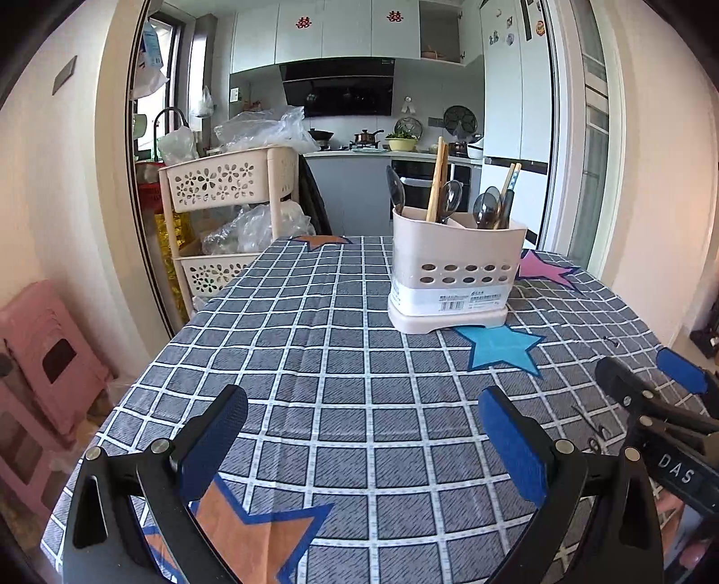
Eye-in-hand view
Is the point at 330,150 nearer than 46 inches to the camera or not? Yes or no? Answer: No
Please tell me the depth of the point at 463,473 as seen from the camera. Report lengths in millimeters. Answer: 167 millimeters
